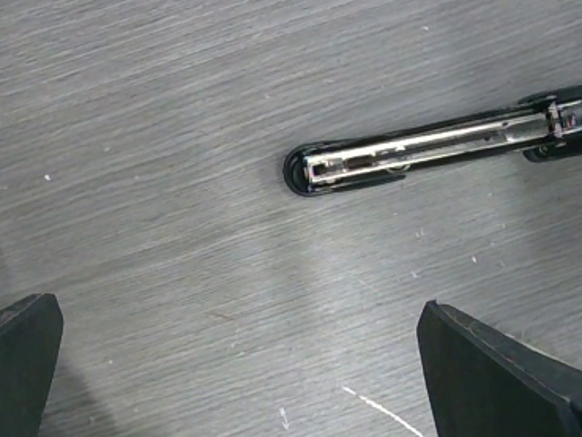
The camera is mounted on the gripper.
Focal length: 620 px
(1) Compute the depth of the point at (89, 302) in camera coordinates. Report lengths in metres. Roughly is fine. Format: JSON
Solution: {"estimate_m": 0.33}
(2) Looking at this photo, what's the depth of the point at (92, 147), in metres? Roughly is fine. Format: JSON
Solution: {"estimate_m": 0.34}
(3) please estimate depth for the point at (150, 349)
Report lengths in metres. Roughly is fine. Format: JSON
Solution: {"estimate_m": 0.34}
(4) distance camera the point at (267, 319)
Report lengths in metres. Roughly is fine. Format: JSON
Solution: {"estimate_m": 0.34}
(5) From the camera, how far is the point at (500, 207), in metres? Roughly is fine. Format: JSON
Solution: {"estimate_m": 0.35}
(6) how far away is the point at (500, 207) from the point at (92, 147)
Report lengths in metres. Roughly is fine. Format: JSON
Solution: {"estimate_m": 0.23}
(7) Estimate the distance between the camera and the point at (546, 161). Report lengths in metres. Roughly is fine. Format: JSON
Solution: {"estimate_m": 0.36}
